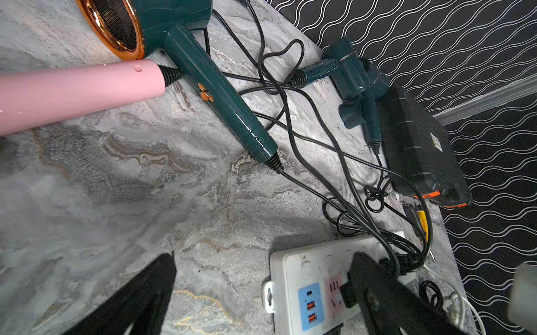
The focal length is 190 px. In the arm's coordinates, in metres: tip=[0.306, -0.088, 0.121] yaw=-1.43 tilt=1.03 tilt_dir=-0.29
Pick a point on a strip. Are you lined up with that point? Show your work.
Strip: pixel (293, 269)
Going straight down, the gripper lands at: (197, 257)
Error right in the image: about 0.093 m
Error up in the image: about -0.011 m
Image right, in the arm's axes = (cos(yaw), sin(yaw)) = (cos(-1.43), sin(-1.43)) = (0.140, -0.990)
Image up, in the arm's axes = (-sin(yaw), cos(yaw)) = (0.990, 0.140)
Move = error right * image right + error up * image up = 0.093 * (0.140, -0.990) + (-0.011) * (0.990, 0.140) = (0.002, -0.094) m
Target = tip + move = (0.306, -0.088) + (0.002, -0.094) = (0.308, -0.182) m
Length of the move = sqrt(0.002^2 + (-0.094)^2) = 0.094 m
Lined up (within 0.02 m)? 0.094 >= 0.02, so no
